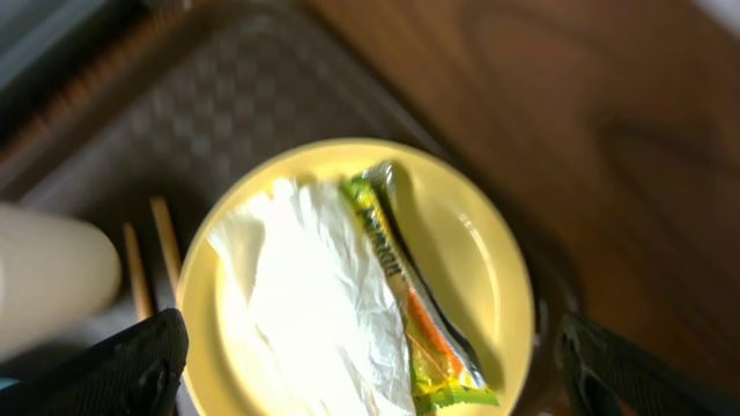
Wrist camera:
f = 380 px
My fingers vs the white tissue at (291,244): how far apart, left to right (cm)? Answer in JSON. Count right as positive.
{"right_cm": -4.2}

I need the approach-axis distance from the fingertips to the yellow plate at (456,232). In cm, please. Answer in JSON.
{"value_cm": 11.7}

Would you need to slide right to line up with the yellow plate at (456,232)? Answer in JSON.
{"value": true}

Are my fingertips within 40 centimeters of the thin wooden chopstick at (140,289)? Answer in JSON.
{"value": true}

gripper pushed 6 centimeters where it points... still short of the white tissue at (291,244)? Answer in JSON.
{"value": true}

